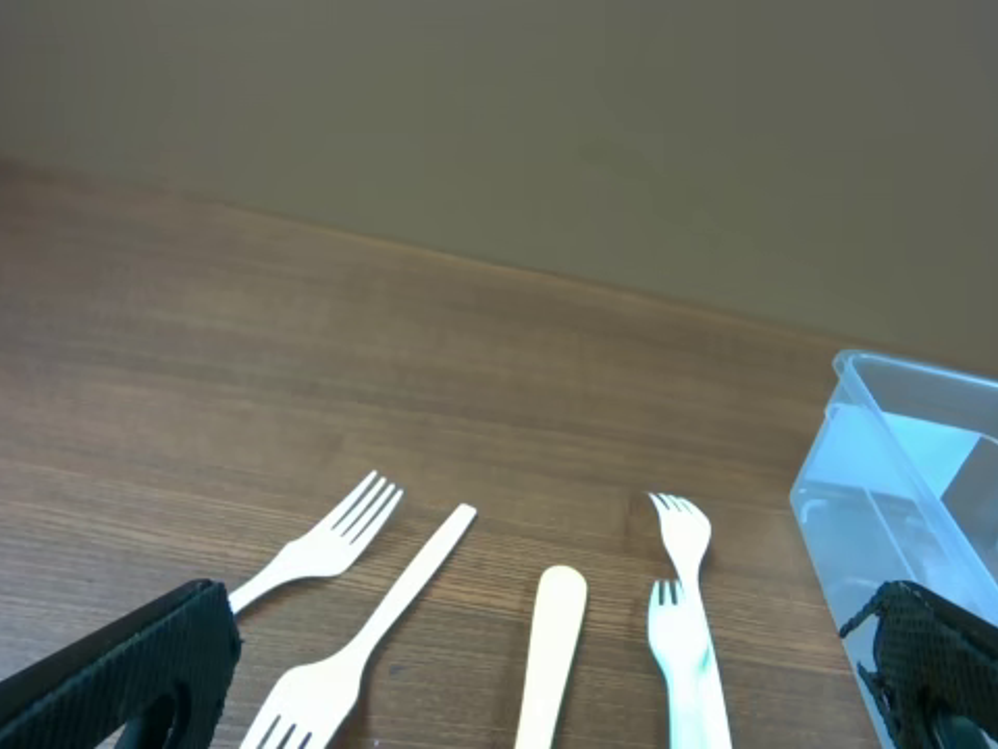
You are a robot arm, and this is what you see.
Find the long white handle near (429, 558) in the image. Is the container near (965, 498) to the right or left of it?
=> right
Is a 100 mm forward movement of the gripper going to undershoot the container near (965, 498) with the fingertips? Reply YES or NO.
=> YES
